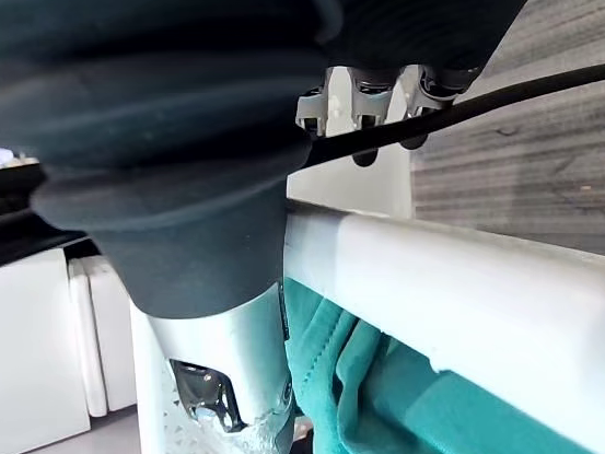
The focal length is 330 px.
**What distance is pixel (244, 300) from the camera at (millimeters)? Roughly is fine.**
Around 61 millimetres.

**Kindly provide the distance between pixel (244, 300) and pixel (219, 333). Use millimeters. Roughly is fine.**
Around 7 millimetres.

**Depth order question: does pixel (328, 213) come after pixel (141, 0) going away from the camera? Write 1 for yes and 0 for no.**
1

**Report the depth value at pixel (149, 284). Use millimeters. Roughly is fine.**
Around 59 millimetres.

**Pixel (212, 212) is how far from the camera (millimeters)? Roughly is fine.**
Around 51 millimetres.

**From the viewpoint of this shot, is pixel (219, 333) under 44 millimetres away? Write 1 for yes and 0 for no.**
0

